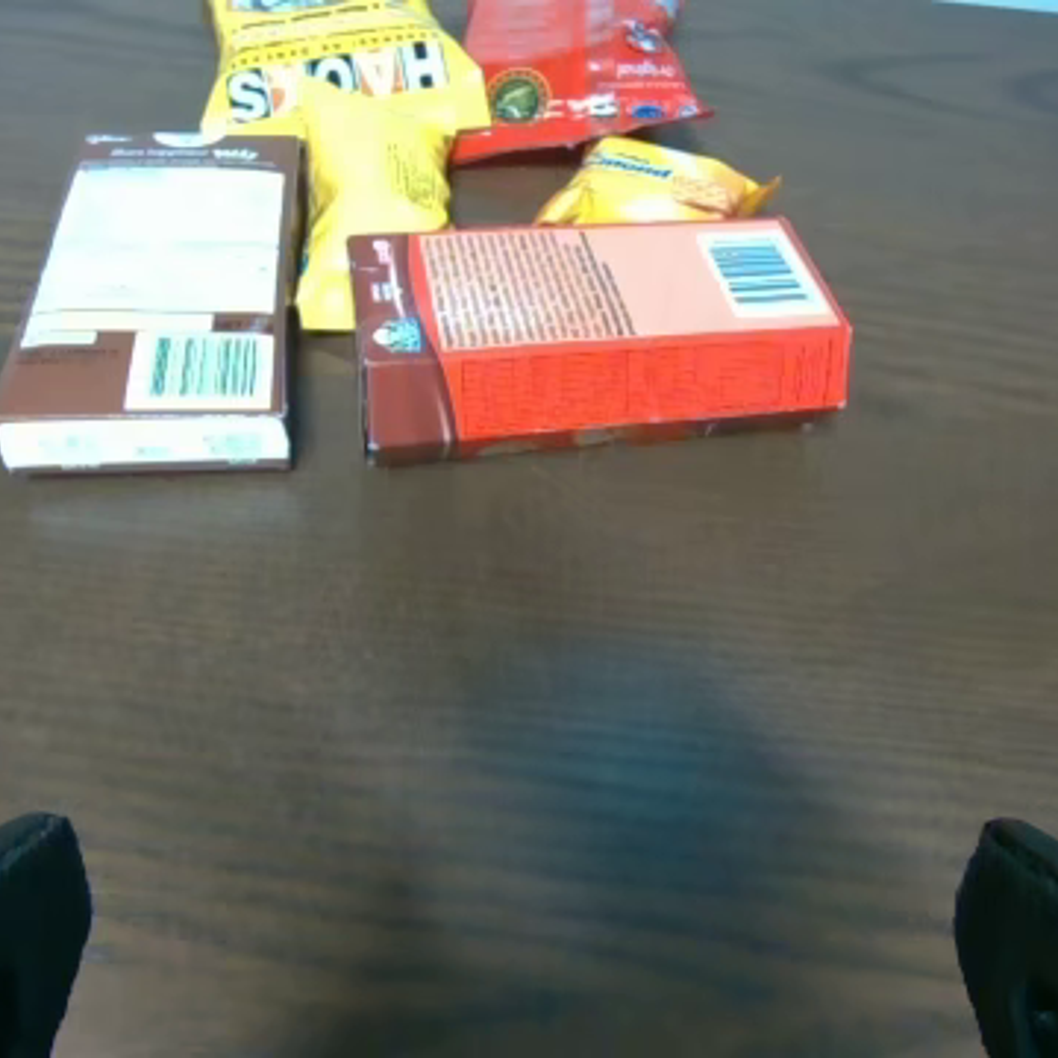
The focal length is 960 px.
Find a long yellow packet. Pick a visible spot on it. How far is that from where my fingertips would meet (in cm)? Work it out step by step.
Where the fingertips would meet: at (506, 867), depth: about 9.5 cm
Long yellow packet: at (368, 45), depth: about 38.2 cm
Forward = object depth - fingertip depth = 38.2 - 9.5 = 28.7 cm
Right of the fingertips: about -5.8 cm
Down from the fingertips: about -22.8 cm
Distance = sqrt(forward^2 + right^2 + down^2) = sqrt(28.7^2 + (-5.8)^2 + (-22.8)^2) = 37.1 cm
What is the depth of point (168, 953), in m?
0.194
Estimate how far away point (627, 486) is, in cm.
28.4
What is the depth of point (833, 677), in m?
0.248
